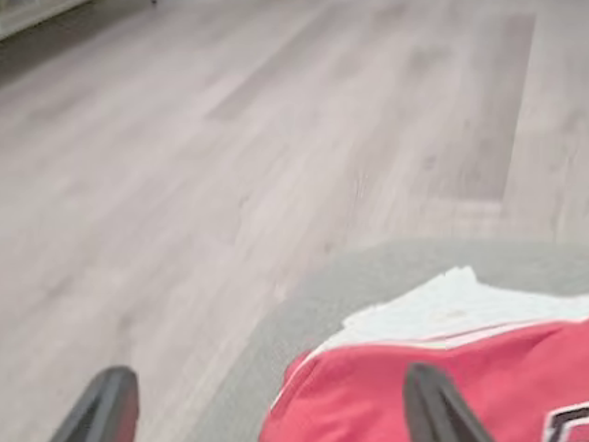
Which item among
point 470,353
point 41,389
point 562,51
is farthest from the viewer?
point 562,51

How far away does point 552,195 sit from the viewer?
1.235 metres

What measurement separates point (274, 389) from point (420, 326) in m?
0.075

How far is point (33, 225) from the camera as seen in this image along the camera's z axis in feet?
4.332

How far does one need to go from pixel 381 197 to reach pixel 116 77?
114.7 cm

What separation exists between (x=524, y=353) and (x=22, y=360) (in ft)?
2.846

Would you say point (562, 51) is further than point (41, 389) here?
Yes

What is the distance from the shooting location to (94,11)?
2920 millimetres

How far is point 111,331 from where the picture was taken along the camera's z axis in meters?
0.997

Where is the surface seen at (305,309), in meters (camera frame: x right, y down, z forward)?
(0.006, 0.050, 0.369)

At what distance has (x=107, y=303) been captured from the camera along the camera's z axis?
1.061 m

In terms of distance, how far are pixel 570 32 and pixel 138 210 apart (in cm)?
139.6

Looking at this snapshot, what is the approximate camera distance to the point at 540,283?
13.76 inches

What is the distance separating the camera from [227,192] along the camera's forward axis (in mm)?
1359

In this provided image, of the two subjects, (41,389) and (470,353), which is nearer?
(470,353)

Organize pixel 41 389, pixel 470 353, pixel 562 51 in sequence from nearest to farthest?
pixel 470 353
pixel 41 389
pixel 562 51

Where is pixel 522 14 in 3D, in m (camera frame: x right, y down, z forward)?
(0.712, -0.635, 2.238)

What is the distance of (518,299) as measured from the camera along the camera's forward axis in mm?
327

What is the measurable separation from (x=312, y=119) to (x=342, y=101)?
119 millimetres

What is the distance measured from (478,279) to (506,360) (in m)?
0.118

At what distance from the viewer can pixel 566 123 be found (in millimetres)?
1488

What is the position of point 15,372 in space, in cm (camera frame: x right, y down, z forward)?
(-40.4, 21.7, 92.9)
